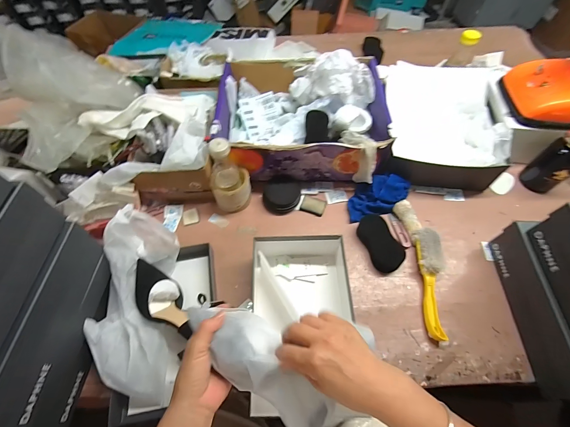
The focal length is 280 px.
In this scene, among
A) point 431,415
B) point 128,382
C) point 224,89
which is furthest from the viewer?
point 224,89

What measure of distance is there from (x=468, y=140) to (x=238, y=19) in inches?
84.73

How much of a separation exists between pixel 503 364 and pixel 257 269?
481mm

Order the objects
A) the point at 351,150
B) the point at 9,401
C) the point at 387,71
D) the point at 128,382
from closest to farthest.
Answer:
the point at 9,401, the point at 128,382, the point at 351,150, the point at 387,71

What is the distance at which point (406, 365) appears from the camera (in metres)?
0.506

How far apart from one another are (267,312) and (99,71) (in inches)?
27.79

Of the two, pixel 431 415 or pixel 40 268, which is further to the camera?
pixel 40 268

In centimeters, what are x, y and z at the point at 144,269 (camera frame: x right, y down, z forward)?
(-29.3, 11.6, 56.0)

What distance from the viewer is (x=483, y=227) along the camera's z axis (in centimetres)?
66.4

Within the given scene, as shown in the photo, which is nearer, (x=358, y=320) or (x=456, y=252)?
(x=358, y=320)

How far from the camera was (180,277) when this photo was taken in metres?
0.584

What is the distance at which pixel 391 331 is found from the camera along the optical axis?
0.540m

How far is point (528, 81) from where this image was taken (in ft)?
2.214

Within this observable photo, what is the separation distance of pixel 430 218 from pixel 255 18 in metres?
2.266

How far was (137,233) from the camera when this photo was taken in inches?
23.08

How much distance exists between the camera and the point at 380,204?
2.159 ft

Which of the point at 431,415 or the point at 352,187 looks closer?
the point at 431,415

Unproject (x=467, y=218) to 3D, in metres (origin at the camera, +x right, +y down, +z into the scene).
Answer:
(0.432, 0.013, 0.683)

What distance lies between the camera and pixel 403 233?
646 millimetres

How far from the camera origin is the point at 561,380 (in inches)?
17.71

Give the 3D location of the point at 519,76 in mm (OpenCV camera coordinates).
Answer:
(553, -324, 695)

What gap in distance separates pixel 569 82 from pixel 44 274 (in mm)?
1056

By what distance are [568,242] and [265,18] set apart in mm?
2559
